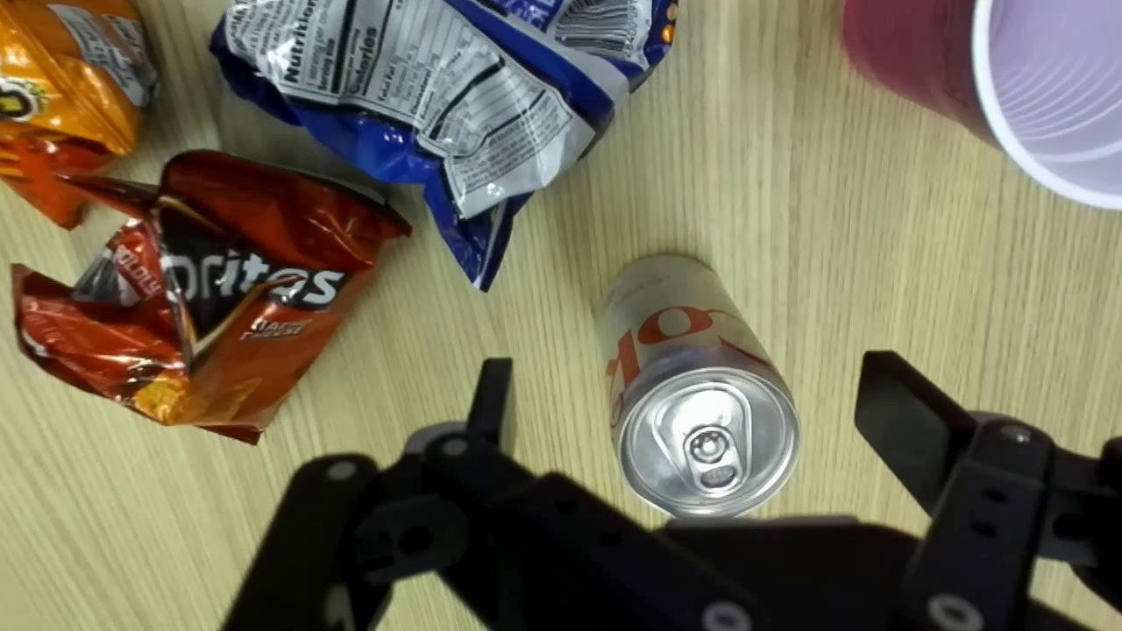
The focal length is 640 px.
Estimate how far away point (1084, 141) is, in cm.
17.7
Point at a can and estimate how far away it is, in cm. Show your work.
Position in the image: (675, 325)
Edge pixels: (609, 395), (781, 375)
Span in the image = √((781 - 609)² + (395 - 375)²) = 173 px
Real span ≈ 5.2 cm
Depth = focal length · real span / span in the image = 640 · 5.2 / 173 = 19.2 cm
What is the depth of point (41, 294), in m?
0.222
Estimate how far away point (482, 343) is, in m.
0.293
